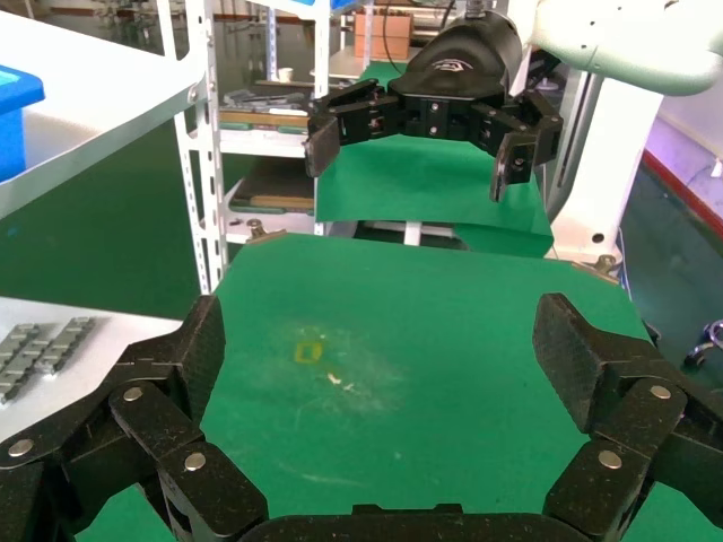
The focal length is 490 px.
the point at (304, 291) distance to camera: 68.8 cm
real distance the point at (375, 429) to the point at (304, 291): 24.7 cm
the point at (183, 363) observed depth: 11.8 cm
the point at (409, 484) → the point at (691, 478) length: 38.4 cm
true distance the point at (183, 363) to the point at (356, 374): 46.0 cm
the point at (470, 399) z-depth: 55.1 cm
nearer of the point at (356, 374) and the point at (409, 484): the point at (409, 484)
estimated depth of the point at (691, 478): 10.4 cm
